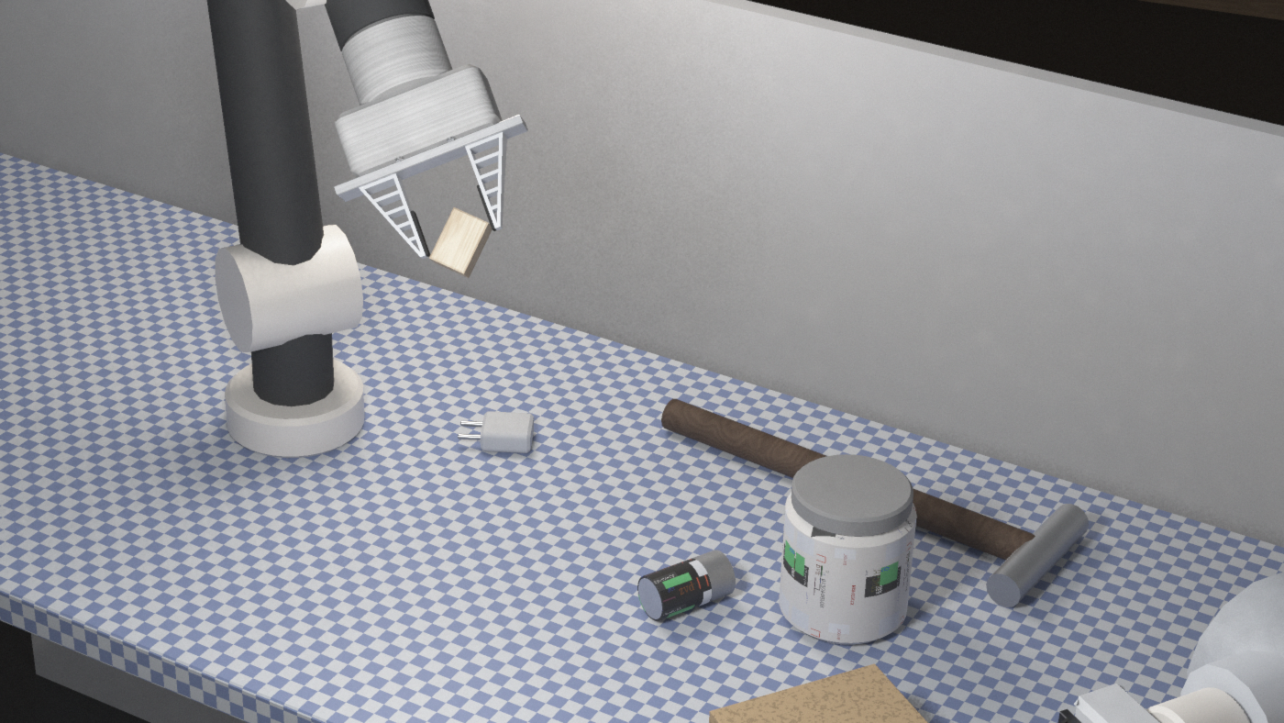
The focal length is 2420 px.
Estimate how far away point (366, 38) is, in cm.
148.7
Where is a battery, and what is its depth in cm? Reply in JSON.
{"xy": [686, 585], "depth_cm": 166.8}
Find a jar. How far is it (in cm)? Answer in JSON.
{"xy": [847, 549], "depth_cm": 161.2}
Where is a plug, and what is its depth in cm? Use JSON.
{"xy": [503, 432], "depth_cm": 184.9}
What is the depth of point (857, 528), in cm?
160.8
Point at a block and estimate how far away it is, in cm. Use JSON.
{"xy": [460, 242], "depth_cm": 148.1}
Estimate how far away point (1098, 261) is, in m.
2.014
